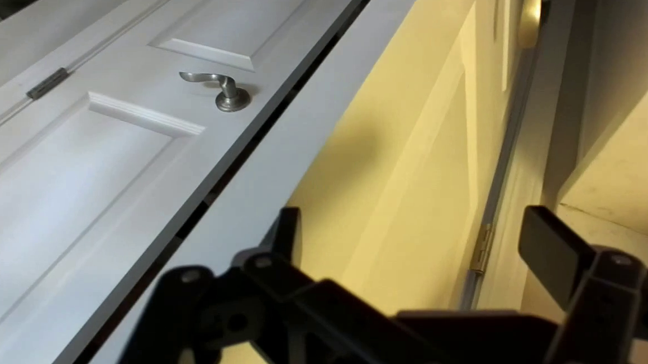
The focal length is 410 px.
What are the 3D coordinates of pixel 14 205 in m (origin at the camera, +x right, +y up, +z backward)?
(-0.514, -0.039, -0.699)

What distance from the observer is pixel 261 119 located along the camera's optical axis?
840mm

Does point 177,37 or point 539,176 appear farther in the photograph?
point 177,37

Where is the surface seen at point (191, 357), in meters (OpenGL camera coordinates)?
(-0.027, -0.036, -0.085)

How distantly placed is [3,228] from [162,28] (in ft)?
1.993

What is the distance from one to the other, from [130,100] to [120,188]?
0.803 ft

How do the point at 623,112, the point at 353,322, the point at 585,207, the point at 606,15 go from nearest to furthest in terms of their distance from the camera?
the point at 353,322 → the point at 623,112 → the point at 585,207 → the point at 606,15

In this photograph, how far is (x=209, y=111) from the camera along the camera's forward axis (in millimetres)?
834

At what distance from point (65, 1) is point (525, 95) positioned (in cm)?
119.1

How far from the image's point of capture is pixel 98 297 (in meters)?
0.581

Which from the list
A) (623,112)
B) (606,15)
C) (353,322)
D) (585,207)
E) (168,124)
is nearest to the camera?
(353,322)

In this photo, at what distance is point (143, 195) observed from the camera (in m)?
0.700

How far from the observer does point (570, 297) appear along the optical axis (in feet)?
0.416

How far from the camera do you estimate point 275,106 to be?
2.873 ft

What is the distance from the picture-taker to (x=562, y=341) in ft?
0.250

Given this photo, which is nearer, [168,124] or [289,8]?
[168,124]

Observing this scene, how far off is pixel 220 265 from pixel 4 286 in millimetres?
632

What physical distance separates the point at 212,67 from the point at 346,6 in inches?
16.42

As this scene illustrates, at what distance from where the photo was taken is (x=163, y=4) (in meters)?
1.130

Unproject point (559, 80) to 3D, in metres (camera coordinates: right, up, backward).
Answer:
(0.520, 0.224, -0.890)

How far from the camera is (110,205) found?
690 mm

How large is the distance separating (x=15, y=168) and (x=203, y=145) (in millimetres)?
332

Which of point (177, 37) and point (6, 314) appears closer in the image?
point (6, 314)
